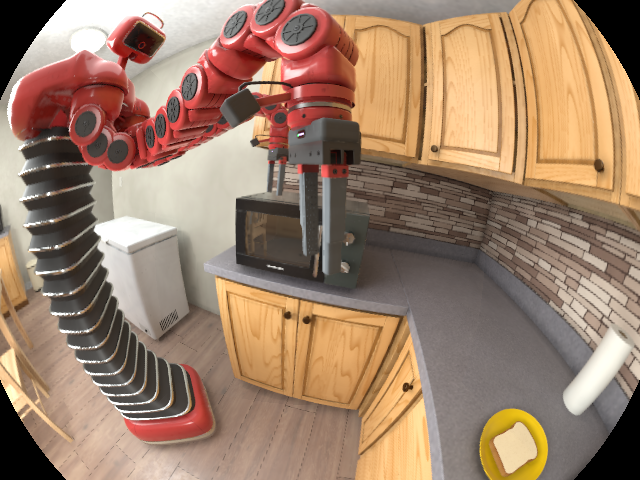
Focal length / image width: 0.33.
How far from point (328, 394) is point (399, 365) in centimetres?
50.5

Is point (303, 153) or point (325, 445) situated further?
point (325, 445)

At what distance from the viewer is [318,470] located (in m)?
0.599

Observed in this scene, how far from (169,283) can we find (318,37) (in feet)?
5.767

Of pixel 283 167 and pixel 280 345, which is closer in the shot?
pixel 283 167

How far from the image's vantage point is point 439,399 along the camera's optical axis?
296mm

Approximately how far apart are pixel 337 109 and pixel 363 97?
78.5cm

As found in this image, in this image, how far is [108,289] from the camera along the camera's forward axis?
20.05 inches

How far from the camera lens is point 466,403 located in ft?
0.887

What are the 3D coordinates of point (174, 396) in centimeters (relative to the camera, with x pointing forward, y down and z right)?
(62.3, 73.5, -68.3)

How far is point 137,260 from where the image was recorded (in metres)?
1.004

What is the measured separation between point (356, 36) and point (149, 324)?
7.183 ft

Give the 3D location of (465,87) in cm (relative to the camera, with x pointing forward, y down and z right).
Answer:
(51.8, -58.6, 55.9)

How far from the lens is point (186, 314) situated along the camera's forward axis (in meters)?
1.595

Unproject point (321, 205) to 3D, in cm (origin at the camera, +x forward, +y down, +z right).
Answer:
(69.2, -11.4, 0.5)

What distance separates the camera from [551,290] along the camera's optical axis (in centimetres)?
44.7

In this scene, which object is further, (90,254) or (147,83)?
(147,83)

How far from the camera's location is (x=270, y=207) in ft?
2.208

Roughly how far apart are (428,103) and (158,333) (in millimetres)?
2229

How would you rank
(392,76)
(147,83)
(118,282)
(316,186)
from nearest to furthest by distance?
(316,186), (392,76), (118,282), (147,83)

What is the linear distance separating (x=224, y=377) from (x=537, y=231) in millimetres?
1953

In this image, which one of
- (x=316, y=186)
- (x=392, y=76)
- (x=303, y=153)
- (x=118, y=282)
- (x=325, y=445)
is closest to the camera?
(x=303, y=153)

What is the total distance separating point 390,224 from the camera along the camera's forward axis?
118.4cm
